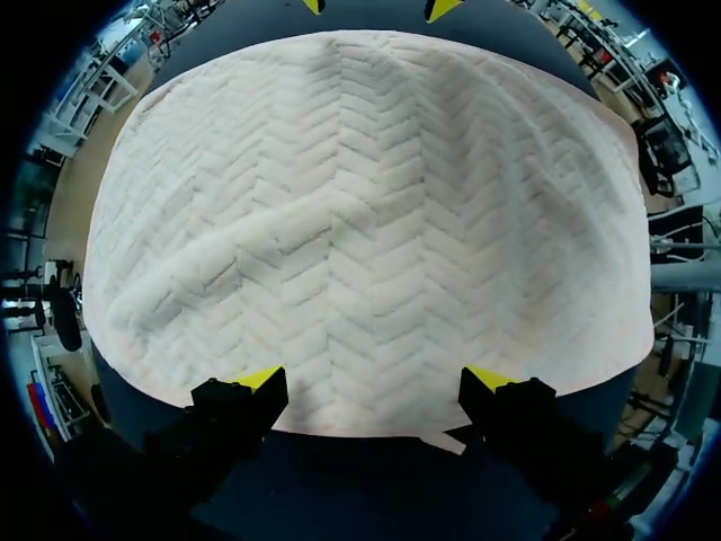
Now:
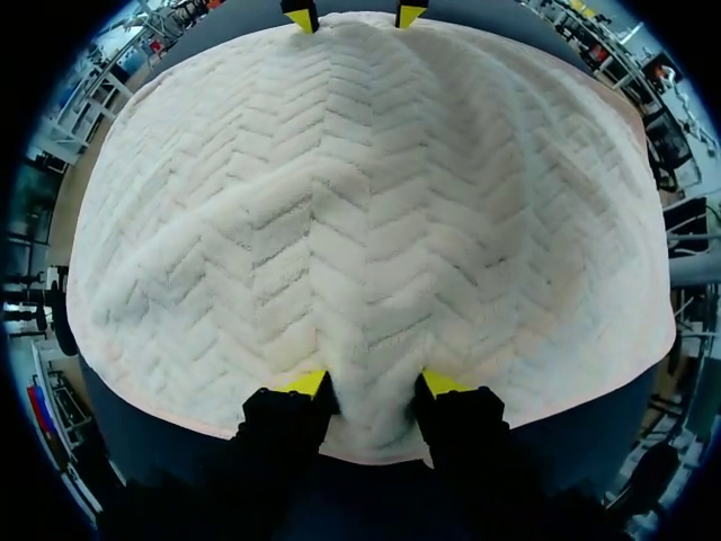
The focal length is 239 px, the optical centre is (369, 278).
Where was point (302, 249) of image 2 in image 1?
[322, 270]
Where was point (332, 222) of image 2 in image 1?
[346, 249]
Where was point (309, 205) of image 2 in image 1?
[328, 235]
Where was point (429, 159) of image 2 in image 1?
[426, 194]
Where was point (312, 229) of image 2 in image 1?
[330, 254]
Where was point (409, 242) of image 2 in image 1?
[407, 265]
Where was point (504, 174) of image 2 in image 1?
[490, 204]
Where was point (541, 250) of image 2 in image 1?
[518, 270]
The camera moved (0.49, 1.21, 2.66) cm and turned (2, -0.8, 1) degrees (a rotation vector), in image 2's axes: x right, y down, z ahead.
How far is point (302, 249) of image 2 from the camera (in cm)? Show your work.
Match in image 1: (322, 270)
Lens distortion: small
Without the rotation = (322, 270) rotated by (-2, 0.8, -1) degrees = (325, 279)
Shift in y = 279 - 249 = 30 px
Pixels from centre = 279 - 278 = 1 px
Depth = (focal length * move down - pixels from centre * move ahead) / shift = (239 * 1.21 - 1 * 2.66) / 30 = (289.19 - 2.66) / 30 = 286.53 / 30 = 9.6 cm
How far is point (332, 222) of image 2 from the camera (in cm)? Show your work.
Match in image 1: (346, 249)
Lens distortion: small
Without the rotation = (346, 249) rotated by (-2, 0.8, -1) degrees = (349, 258)
Shift in y = 258 - 222 = 36 px
Pixels from centre = 258 - 278 = -20 px
Depth = (focal length * move down - pixels from centre * move ahead) / shift = (239 * 1.21 - (-20) * 2.66) / 36 = (289.19 - (-53.2)) / 36 = 342.39 / 36 = 9.5 cm
